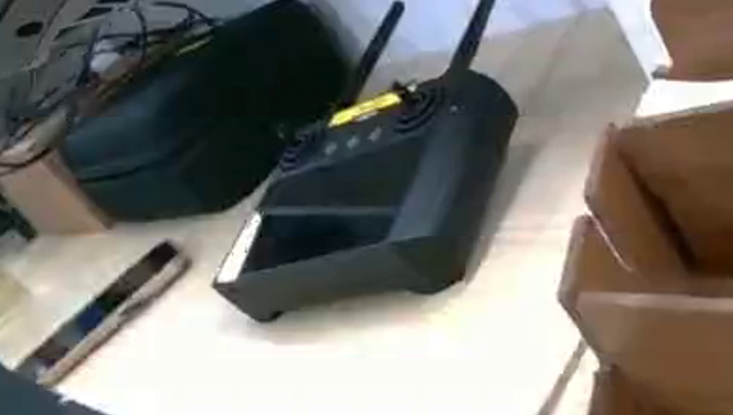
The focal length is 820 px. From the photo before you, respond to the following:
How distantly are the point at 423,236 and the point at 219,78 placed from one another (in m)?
0.38

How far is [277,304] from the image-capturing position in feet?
1.61

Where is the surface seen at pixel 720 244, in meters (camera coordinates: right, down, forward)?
(0.087, 0.009, 0.192)

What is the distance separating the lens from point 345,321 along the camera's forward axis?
45.8cm

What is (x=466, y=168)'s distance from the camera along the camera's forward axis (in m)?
0.42

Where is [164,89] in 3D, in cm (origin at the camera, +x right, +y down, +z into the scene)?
(-16.3, -9.8, 71.3)

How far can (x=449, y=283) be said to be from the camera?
413mm

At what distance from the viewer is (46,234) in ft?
3.53

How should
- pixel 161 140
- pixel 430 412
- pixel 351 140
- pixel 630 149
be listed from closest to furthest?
pixel 630 149, pixel 430 412, pixel 351 140, pixel 161 140

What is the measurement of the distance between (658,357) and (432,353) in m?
0.22

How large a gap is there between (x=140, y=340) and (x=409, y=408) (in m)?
0.31

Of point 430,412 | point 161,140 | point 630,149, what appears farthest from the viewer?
point 161,140

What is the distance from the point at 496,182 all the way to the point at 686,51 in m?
0.26

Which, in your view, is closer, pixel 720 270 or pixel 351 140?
pixel 720 270

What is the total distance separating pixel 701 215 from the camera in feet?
0.62

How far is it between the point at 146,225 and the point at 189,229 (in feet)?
0.37

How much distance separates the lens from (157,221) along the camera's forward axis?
83.7 cm

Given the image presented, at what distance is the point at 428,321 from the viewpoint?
15.93 inches

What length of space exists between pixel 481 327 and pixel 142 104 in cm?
44.5

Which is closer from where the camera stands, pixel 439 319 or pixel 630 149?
pixel 630 149

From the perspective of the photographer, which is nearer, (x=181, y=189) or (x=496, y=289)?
(x=496, y=289)

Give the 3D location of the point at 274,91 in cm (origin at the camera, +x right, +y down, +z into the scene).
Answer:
(-7.8, -10.3, 74.3)

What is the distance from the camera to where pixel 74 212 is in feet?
3.13
